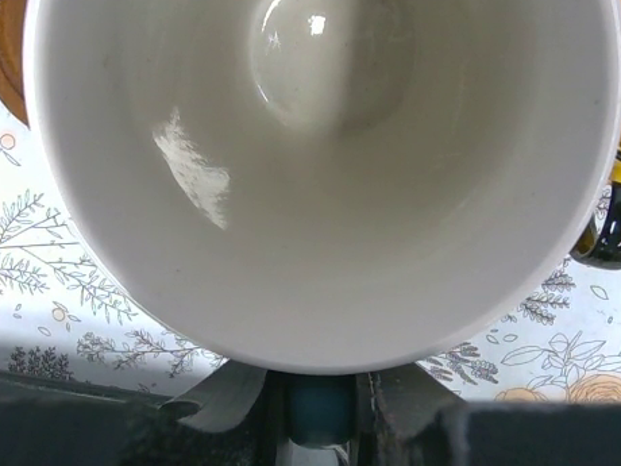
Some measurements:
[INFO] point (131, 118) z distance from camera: 9.6 cm
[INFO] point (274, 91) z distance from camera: 12.6 cm
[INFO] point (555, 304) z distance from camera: 25.3 cm
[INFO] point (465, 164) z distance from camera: 10.1 cm
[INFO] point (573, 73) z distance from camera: 7.8 cm
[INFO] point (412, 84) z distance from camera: 12.0 cm
